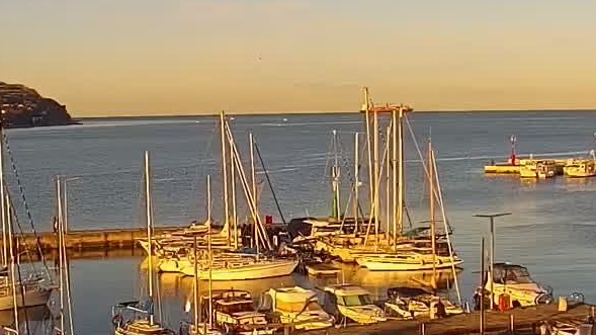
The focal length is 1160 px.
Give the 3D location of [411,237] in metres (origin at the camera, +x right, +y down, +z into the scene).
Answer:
(6.07, 3.77, 62.80)

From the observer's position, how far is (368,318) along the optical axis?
42794 millimetres

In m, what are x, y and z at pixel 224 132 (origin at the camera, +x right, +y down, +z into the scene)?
(-3.75, -1.78, 58.88)

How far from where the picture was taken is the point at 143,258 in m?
65.9

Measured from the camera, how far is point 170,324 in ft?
150

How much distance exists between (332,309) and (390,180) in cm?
1848

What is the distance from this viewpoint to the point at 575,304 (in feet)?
143

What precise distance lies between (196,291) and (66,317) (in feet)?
37.3

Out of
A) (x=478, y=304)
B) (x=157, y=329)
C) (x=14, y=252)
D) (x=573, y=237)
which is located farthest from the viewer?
(x=573, y=237)

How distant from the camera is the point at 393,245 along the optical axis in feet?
194

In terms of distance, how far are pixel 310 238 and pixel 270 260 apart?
971 centimetres

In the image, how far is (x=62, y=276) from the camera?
1729 inches

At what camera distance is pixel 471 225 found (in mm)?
79870

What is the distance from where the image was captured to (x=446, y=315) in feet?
138

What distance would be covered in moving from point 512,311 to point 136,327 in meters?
13.4

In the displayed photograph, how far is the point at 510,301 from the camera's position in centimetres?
4503

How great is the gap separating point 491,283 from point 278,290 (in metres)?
8.36

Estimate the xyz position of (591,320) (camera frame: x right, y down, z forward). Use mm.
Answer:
(9910, 5186, 39802)

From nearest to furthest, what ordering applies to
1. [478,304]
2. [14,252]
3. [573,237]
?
[478,304] → [14,252] → [573,237]

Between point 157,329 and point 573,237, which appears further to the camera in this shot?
point 573,237

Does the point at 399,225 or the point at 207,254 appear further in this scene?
the point at 399,225

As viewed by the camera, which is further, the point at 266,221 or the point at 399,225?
the point at 266,221

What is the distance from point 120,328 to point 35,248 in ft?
89.5
